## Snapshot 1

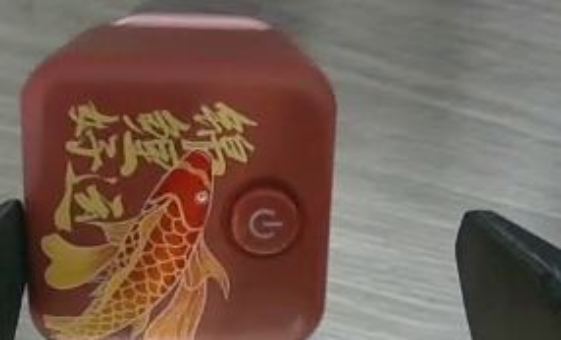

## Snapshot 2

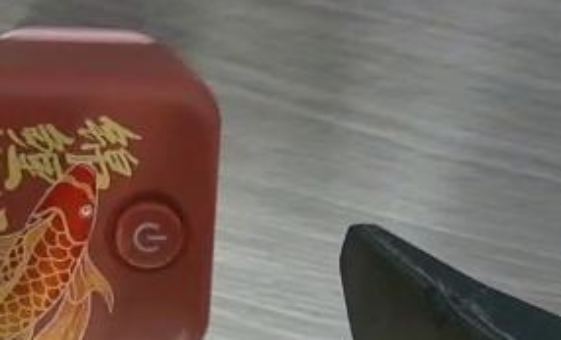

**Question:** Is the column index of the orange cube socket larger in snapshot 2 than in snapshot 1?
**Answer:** No.

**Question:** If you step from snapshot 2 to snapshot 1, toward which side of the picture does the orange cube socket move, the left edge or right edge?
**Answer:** Right edge.

